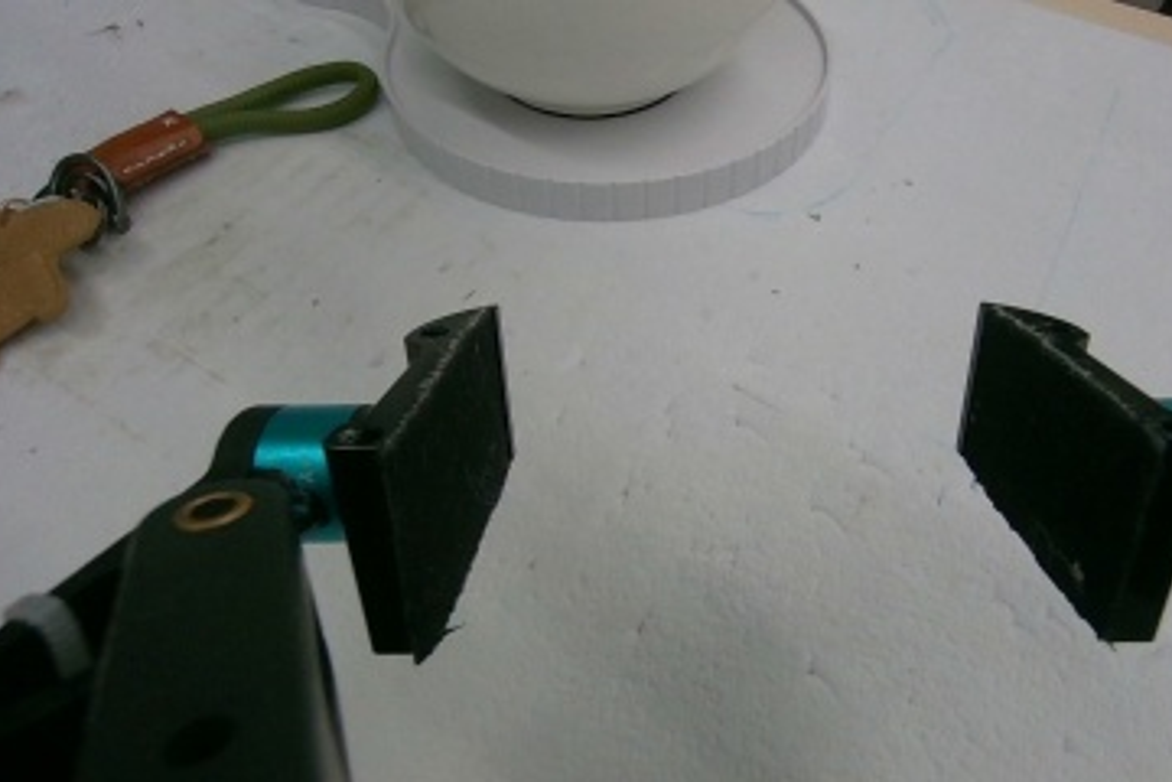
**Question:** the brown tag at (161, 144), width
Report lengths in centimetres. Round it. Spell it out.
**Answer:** Two centimetres

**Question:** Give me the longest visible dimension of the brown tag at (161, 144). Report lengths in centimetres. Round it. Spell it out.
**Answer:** Three centimetres

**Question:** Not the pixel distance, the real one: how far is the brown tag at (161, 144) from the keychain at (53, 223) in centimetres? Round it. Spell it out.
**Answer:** Four centimetres

